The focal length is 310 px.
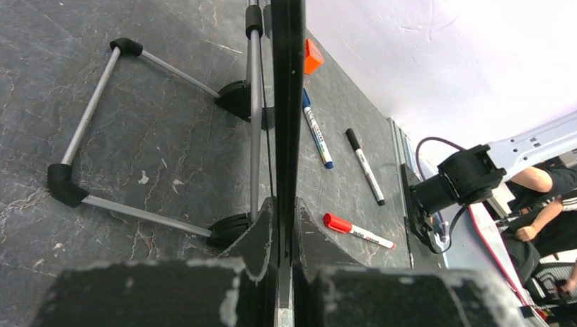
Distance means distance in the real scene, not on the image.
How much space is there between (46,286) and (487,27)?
0.843m

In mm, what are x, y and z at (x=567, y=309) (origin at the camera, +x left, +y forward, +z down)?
(-2886, 3116, 1513)

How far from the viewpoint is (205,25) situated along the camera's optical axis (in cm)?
37.5

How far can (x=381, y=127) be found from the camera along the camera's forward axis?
0.717 meters

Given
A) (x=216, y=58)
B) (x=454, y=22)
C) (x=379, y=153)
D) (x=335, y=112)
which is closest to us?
(x=216, y=58)

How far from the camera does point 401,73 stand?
0.758 meters

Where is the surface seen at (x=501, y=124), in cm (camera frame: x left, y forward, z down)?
(-56.9, 80.6, -10.3)

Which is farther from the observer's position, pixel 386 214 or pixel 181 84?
pixel 386 214

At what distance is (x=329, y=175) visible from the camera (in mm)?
404

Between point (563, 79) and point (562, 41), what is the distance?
97mm

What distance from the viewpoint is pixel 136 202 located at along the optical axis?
0.197m

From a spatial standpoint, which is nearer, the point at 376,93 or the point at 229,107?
the point at 229,107

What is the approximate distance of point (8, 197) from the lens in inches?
5.95

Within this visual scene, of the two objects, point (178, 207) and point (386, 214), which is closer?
point (178, 207)

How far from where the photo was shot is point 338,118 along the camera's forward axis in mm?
538

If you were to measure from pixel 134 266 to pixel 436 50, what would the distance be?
2.691 ft

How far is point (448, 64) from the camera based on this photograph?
72.8 cm

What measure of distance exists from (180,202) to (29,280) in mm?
93

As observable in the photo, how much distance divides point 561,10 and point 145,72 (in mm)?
817

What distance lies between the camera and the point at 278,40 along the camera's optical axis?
0.227 feet

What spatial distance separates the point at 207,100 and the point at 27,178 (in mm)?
168

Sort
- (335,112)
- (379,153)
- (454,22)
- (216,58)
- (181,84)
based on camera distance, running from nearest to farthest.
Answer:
1. (181,84)
2. (216,58)
3. (335,112)
4. (379,153)
5. (454,22)

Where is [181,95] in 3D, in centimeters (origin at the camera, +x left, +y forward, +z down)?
(9.7, 27.9, -6.1)
